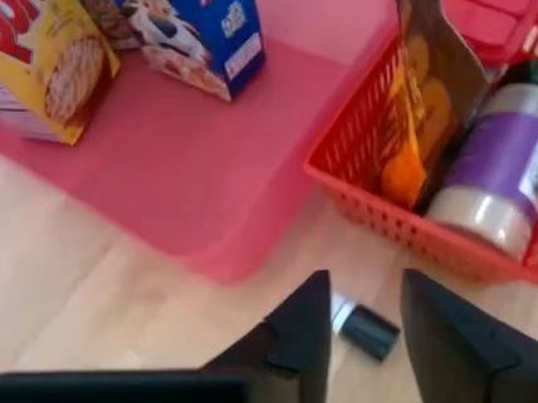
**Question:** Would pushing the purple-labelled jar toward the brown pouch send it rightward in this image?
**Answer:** No

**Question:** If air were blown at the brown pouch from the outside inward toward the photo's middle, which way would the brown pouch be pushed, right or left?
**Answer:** Left

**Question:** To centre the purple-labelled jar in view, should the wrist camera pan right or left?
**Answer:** Right

